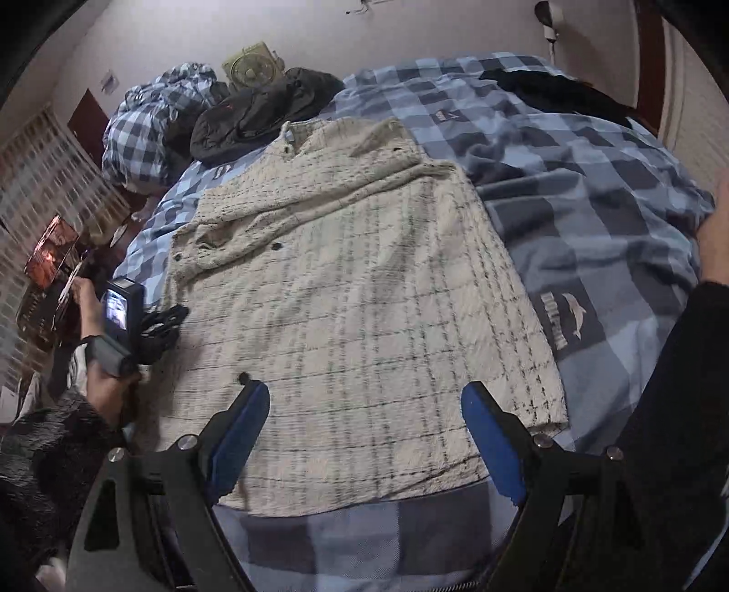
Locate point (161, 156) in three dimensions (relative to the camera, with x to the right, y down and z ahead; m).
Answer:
(-1.166, -0.873, 1.103)

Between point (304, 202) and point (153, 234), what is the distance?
1.754ft

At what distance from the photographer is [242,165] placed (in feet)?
1.953

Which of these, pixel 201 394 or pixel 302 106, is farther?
pixel 302 106

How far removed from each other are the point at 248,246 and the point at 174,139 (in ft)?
5.504

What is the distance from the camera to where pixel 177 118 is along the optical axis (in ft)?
3.537

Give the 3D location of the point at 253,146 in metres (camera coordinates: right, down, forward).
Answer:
(-0.312, -0.457, 0.644)

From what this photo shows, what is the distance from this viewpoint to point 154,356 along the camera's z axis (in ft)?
0.785

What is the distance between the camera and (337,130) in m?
0.434

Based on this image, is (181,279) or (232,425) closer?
(232,425)

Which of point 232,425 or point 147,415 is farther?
point 147,415

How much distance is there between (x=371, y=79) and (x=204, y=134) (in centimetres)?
58.2

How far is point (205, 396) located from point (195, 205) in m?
0.558

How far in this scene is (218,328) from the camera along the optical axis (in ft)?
0.908

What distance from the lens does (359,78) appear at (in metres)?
0.696

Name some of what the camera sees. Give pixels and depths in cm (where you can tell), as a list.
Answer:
- dark garment (269, 114): 63.1 cm
- blue checked cover (592, 219)
- cream checked jacket (346, 292)
- small pale fan (251, 68)
- crumpled blue-and-white checked cloth (151, 128)
- dark sleeve (675, 410)

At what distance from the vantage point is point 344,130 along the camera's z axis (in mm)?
435

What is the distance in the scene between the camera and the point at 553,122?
367 mm
